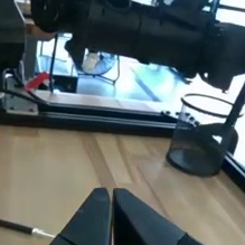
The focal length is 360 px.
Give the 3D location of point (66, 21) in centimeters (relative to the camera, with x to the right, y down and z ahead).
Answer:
(-5.9, -10.5, 38.2)

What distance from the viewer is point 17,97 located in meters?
0.59

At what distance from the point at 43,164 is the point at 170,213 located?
0.578 ft

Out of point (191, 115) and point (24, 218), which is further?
point (191, 115)

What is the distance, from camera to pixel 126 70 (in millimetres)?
4134

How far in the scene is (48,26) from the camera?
0.39 m

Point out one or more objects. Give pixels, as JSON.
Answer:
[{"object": "black mesh cup", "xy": [203, 148]}]

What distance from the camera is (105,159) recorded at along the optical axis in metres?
0.53

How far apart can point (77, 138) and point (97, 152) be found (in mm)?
51

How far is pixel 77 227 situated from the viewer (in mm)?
76

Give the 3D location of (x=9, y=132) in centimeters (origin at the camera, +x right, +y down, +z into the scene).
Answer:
(-17.3, 1.5, 54.2)

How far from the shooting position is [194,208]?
17.87 inches

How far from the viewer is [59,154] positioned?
50.7 centimetres

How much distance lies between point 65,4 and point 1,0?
0.17 meters

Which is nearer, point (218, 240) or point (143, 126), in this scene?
point (218, 240)

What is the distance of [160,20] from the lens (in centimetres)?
37.2

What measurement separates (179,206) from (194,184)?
0.07 m

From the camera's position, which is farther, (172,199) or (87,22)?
(172,199)
